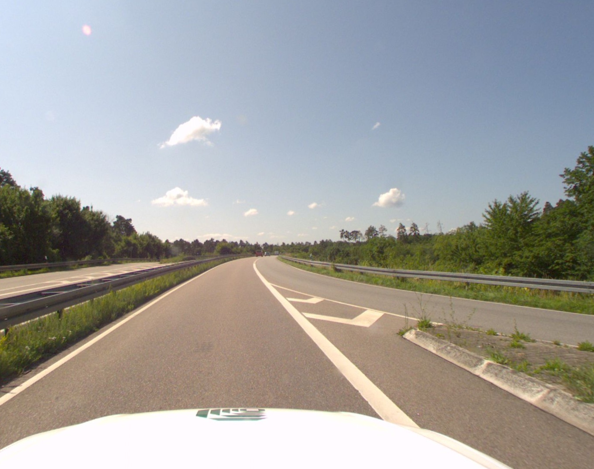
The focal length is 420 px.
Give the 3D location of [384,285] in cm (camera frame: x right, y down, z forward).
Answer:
(370, 233, 2006)

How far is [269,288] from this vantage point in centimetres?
1715

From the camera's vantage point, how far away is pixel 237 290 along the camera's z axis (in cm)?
1607

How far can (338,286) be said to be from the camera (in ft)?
61.6

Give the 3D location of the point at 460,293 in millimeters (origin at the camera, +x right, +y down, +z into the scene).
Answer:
(5472, 2076, 15964)

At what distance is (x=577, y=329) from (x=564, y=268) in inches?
918

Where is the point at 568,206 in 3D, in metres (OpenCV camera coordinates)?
(18.53, -1.89, 33.78)

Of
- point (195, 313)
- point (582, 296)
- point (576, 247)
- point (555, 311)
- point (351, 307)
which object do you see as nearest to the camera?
point (195, 313)

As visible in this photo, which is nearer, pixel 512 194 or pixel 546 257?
pixel 546 257

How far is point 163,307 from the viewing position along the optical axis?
10910 mm

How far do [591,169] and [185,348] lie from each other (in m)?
34.0

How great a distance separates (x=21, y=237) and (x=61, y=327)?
34340 mm

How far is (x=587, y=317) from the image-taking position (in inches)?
449

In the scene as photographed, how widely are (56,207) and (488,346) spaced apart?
165 ft

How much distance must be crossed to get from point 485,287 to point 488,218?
23.9m

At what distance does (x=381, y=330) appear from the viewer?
814 centimetres

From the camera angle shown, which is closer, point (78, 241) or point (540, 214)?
point (540, 214)

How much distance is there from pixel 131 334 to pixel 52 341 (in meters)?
1.41

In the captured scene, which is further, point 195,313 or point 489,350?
point 195,313

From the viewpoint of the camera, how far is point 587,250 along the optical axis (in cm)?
2831

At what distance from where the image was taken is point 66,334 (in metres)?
6.73

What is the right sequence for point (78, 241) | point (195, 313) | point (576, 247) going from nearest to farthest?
point (195, 313) < point (576, 247) < point (78, 241)

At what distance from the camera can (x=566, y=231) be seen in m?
31.2
